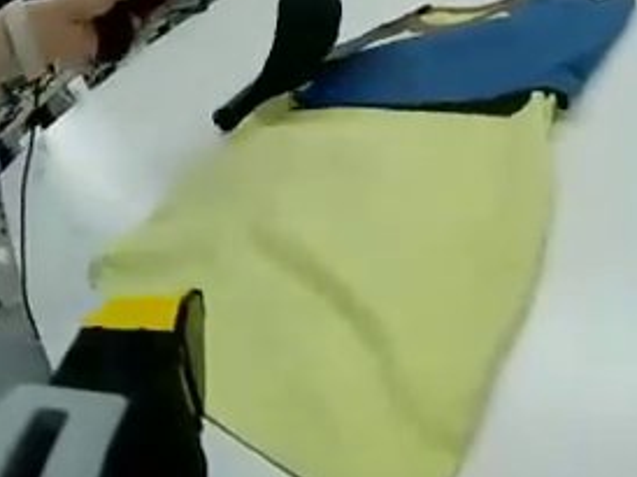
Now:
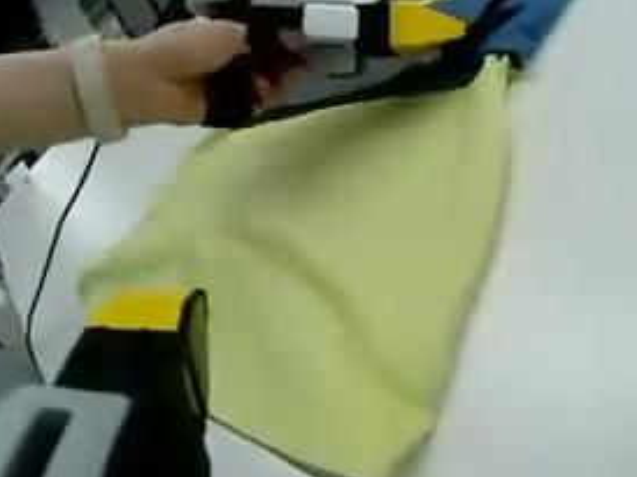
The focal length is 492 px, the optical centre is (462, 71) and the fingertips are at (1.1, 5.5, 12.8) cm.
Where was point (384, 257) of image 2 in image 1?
[415, 288]
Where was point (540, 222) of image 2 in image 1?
[578, 274]
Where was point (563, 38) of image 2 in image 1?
[609, 78]
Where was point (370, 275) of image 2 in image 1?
[399, 306]
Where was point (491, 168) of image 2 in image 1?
[532, 214]
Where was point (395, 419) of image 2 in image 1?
[421, 459]
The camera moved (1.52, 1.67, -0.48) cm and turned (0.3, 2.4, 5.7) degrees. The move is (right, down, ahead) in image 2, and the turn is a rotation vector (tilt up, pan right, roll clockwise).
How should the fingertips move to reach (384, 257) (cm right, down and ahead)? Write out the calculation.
Same point in image 1: (415, 288)
Lens distortion: too large to triangulate
Depth by eye ≈ 20.1 cm
Right of the camera ≈ -3.4 cm
Down from the camera ≈ 8.1 cm
Offset = (right, down, depth) - fingertips = (-3.4, 8.1, 20.1) - (1.1, 5.5, 12.8) = (-4.5, 2.6, 7.3) cm
Between the fingers? no
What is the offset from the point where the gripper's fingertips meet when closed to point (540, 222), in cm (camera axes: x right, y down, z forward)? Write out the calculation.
Same point in image 1: (578, 274)
Lens distortion: too large to triangulate
Depth by eye ≈ 18.6 cm
Right of the camera ≈ 3.1 cm
Down from the camera ≈ 6.0 cm
Offset = (right, down, depth) - fingertips = (3.1, 6.0, 18.6) - (1.1, 5.5, 12.8) = (2.0, 0.5, 5.8) cm
Between the fingers? no
